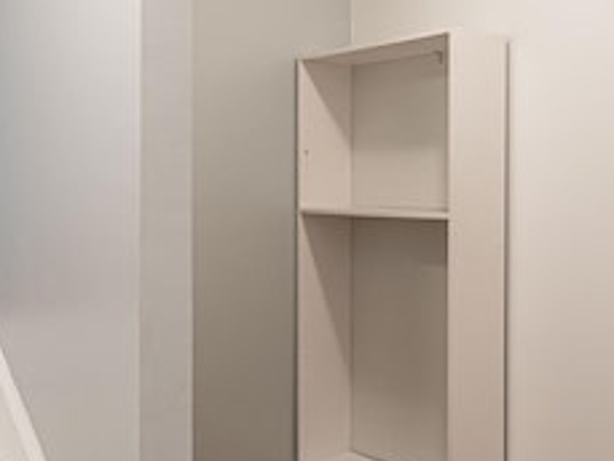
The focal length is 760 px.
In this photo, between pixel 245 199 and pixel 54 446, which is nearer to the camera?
pixel 54 446

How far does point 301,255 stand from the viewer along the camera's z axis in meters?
3.15

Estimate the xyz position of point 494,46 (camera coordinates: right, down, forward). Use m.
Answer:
(0.65, -0.65, 2.68)

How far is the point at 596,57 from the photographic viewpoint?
2485mm

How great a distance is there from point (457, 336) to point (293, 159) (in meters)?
1.01

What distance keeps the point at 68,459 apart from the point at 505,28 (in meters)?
2.04

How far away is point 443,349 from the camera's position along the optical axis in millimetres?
3022

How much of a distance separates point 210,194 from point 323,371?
93cm

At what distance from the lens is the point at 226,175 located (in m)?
2.92

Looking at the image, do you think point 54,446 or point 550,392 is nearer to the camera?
point 54,446

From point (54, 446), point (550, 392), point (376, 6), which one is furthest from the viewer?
point (376, 6)

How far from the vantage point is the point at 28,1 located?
5.98 ft

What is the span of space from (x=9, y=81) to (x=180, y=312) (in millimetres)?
859

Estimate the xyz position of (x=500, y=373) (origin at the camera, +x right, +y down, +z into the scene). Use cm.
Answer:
(67, 50, 278)

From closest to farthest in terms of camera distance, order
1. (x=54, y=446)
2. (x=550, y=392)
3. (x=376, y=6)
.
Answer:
1. (x=54, y=446)
2. (x=550, y=392)
3. (x=376, y=6)

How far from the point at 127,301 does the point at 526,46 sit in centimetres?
180

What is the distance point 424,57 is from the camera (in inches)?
118

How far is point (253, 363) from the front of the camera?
305 cm

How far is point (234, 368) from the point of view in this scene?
2989mm

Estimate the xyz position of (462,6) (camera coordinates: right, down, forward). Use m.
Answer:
(0.58, -0.85, 2.86)

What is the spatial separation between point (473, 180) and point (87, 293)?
148 centimetres

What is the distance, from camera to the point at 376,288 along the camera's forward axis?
325cm
